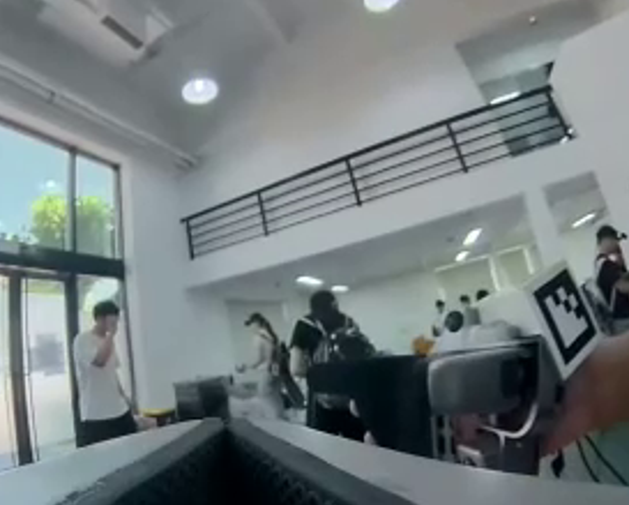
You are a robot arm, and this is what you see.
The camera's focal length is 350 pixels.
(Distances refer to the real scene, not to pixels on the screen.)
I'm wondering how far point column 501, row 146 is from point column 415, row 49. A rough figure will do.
211 cm

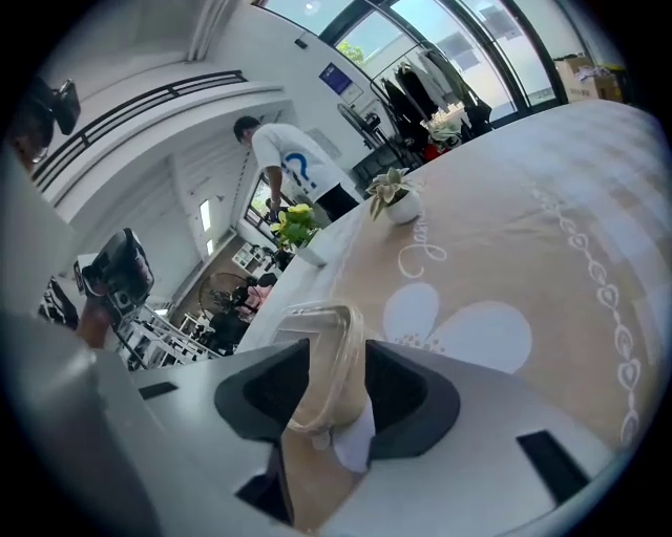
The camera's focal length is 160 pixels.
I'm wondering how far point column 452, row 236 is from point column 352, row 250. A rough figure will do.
21 cm

